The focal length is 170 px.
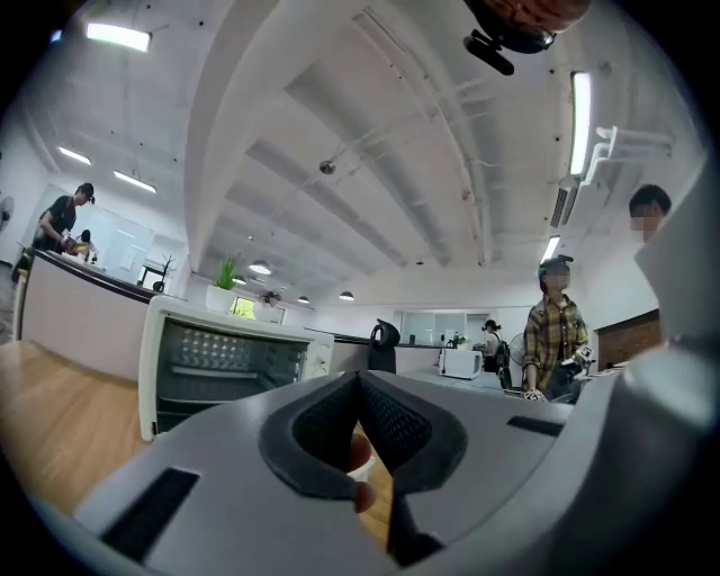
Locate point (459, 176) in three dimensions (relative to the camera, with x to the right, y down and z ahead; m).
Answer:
(1.565, -1.696, 2.036)

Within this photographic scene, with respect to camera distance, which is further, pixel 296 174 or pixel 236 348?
pixel 296 174

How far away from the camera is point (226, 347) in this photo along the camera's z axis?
17.10 inches

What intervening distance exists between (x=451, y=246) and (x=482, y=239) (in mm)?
969

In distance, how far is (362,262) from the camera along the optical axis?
5.826 metres

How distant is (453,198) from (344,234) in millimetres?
2759

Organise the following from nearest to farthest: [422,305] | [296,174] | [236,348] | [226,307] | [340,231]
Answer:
[226,307] < [236,348] < [296,174] < [340,231] < [422,305]

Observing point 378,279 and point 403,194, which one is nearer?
point 403,194

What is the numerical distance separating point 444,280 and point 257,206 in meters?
5.576

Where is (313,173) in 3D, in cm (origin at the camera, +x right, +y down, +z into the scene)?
(-77.5, -214.9, 276.7)

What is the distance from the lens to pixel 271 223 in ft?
12.884

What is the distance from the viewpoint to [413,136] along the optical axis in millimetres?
1802

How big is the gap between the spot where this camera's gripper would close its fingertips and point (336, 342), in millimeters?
752

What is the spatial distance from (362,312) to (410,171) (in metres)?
4.546

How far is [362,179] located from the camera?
279.0 cm

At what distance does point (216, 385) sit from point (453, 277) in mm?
5600

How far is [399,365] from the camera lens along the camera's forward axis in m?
1.317

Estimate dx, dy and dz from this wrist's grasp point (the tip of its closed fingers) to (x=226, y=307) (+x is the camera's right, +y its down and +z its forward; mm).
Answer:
(-259, -17, 177)

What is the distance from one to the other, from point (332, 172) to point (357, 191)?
1414 mm

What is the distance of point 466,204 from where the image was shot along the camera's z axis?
2476 mm

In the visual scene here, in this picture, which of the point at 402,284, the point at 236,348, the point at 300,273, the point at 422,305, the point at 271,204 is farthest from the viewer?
the point at 300,273

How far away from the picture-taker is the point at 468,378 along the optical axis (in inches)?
46.68

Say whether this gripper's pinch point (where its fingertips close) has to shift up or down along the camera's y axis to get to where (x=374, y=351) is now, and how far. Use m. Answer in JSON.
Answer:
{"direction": "down", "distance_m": 0.260}

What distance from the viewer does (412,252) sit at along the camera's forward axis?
495.2cm

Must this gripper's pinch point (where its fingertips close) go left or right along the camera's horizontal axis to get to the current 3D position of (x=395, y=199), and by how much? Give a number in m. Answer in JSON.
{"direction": "right", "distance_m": 0.733}

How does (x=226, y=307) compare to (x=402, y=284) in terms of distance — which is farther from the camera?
(x=402, y=284)

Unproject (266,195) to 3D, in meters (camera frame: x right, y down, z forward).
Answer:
(-1.947, -2.061, 3.205)
